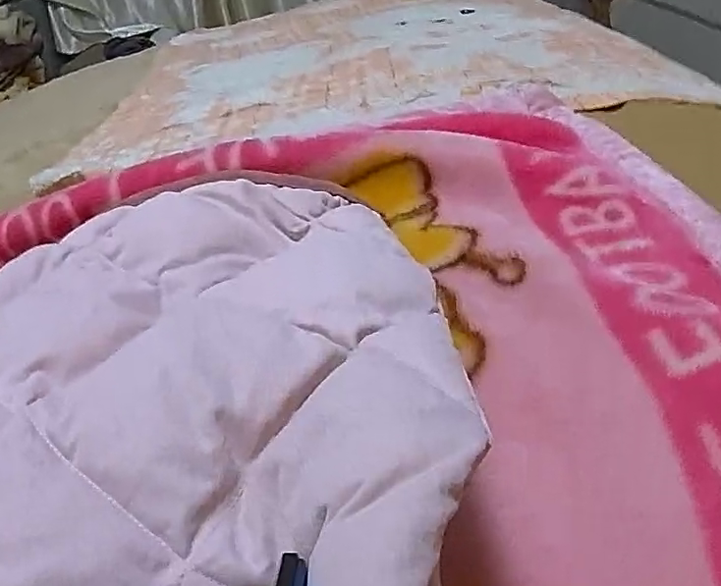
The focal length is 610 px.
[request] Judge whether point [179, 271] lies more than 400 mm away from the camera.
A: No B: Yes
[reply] A
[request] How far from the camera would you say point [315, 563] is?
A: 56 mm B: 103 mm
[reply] B
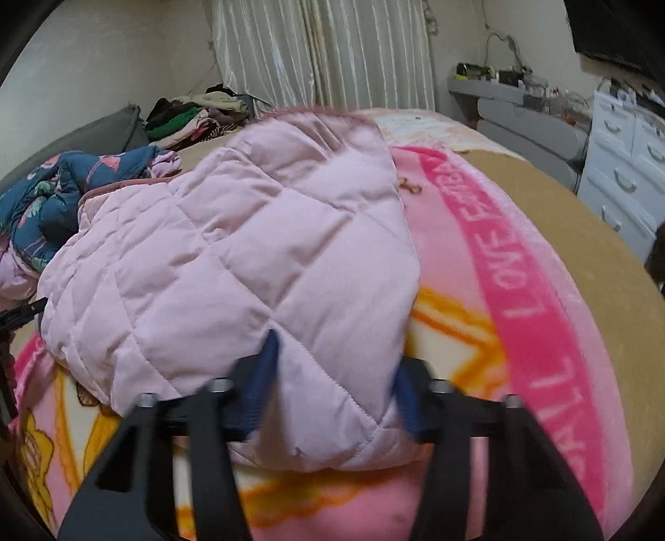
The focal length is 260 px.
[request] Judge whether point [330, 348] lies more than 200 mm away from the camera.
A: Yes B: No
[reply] B
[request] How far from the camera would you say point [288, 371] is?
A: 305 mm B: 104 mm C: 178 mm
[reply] B
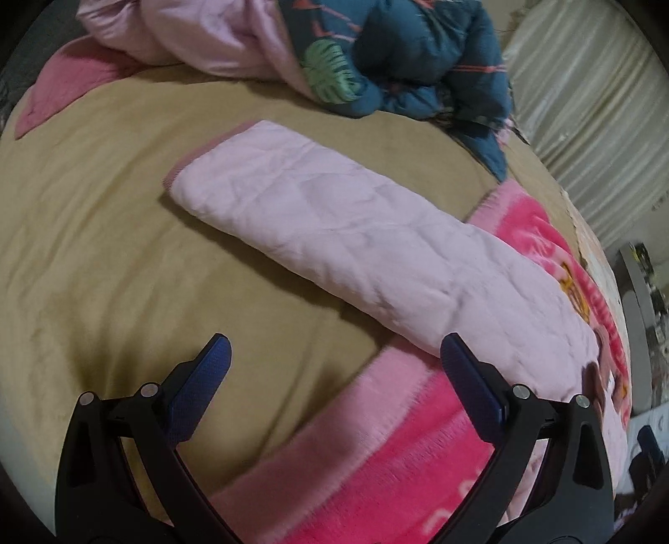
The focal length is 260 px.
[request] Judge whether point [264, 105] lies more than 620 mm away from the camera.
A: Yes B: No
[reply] B
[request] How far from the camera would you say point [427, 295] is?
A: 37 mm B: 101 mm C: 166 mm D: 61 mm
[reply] C
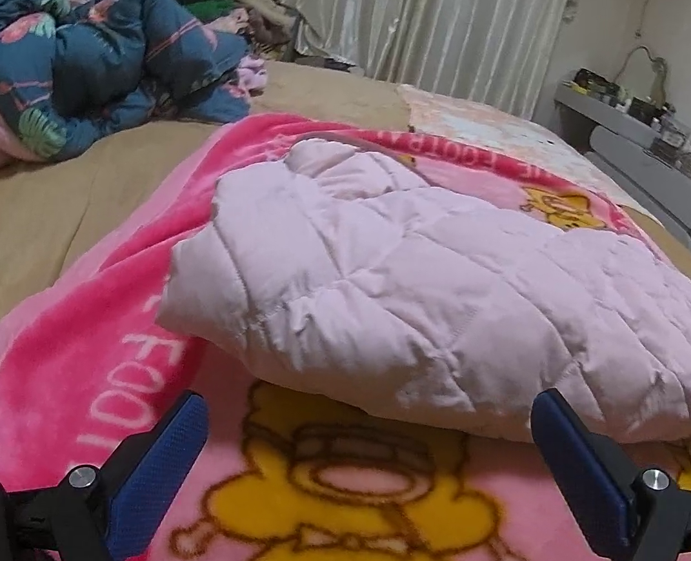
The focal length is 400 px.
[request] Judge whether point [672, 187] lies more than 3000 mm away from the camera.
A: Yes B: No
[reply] B
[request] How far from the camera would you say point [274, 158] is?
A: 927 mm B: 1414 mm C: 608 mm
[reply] C
